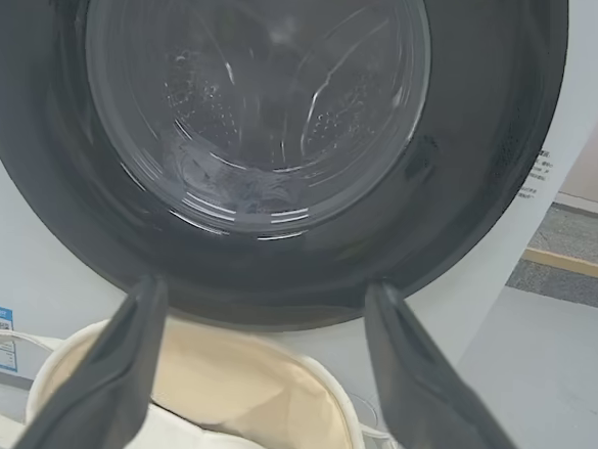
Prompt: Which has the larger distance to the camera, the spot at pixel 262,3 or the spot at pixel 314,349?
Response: The spot at pixel 314,349

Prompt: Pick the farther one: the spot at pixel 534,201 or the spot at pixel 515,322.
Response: The spot at pixel 515,322

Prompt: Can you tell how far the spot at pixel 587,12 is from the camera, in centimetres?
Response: ~40.8 cm

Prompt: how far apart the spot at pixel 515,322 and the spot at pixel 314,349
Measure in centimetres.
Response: ~80.1 cm

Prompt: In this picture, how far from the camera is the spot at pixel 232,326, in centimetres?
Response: ~52.9 cm

